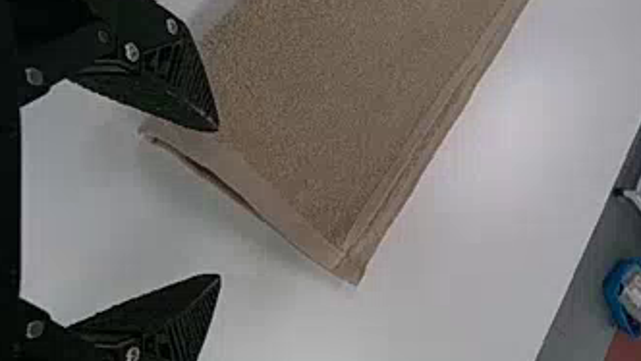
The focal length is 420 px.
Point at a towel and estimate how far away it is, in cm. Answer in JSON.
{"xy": [348, 53], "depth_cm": 29.1}
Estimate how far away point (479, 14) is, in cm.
34.8
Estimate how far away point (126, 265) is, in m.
0.233
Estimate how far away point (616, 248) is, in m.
1.888
